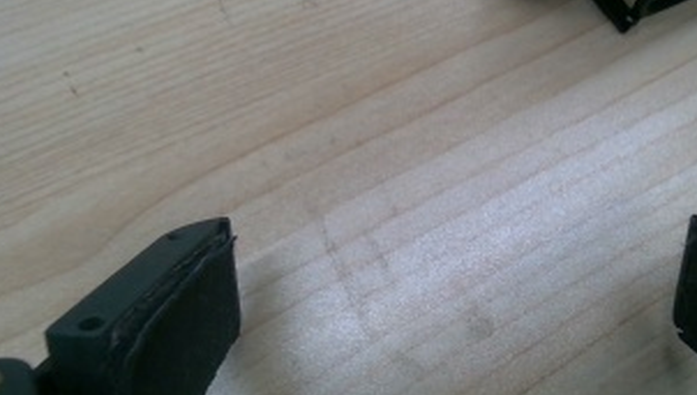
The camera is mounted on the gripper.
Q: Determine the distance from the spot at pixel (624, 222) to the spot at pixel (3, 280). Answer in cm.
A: About 14.2 cm
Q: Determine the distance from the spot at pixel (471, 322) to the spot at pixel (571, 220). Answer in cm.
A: About 3.3 cm
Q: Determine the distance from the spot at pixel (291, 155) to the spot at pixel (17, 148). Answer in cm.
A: About 6.9 cm
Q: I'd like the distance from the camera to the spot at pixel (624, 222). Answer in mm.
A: About 108 mm
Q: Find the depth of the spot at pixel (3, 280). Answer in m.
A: About 0.122 m
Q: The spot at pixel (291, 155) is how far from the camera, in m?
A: About 0.124 m
